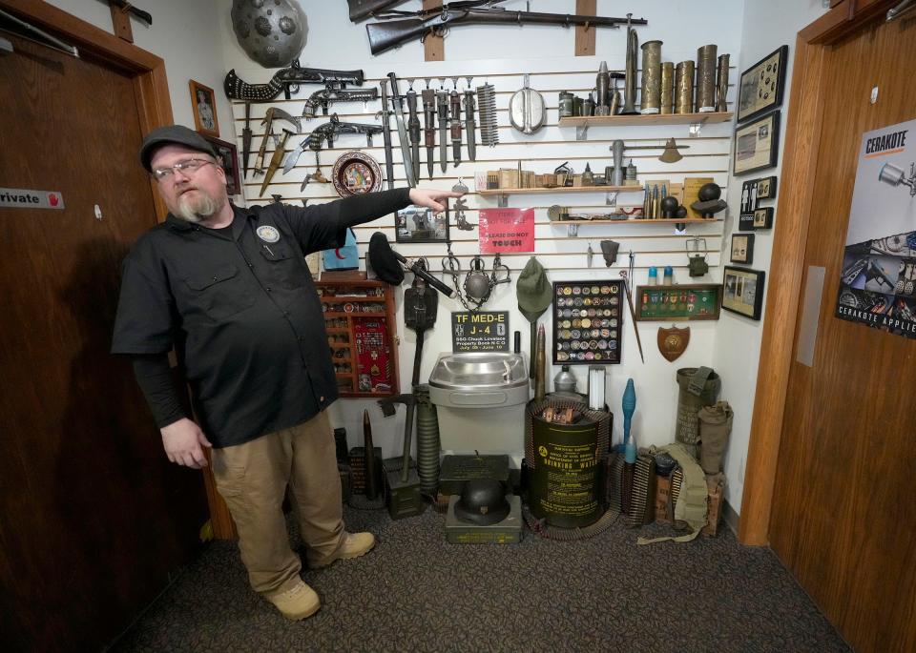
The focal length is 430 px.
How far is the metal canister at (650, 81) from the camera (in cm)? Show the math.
Edges: (651, 40), (650, 114)
Real size across the view ~ 37.8 cm
Size in the image = sqrt((651 - 650)**2 + (114 - 40)**2) = 74 px
Depth = focal length * real size / size in the image = 430 * 37.8 / 74 = 219.6 cm
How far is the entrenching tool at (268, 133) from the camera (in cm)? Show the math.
Edges: (253, 170), (300, 123)
Real size across the view ~ 38.6 cm
Size in the image = sqrt((300 - 253)**2 + (170 - 123)**2) = 66 px
Depth = focal length * real size / size in the image = 430 * 38.6 / 66 = 251.5 cm
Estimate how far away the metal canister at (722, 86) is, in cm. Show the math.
Edges: (723, 54), (721, 112)
Real size across the view ~ 29.6 cm
Size in the image = sqrt((723 - 721)**2 + (112 - 54)**2) = 58 px
Depth = focal length * real size / size in the image = 430 * 29.6 / 58 = 219.4 cm
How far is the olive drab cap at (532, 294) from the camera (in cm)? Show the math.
Edges: (531, 256), (536, 322)
Real size across the view ~ 38.8 cm
Size in the image = sqrt((536 - 531)**2 + (322 - 256)**2) = 66 px
Depth = focal length * real size / size in the image = 430 * 38.8 / 66 = 252.8 cm
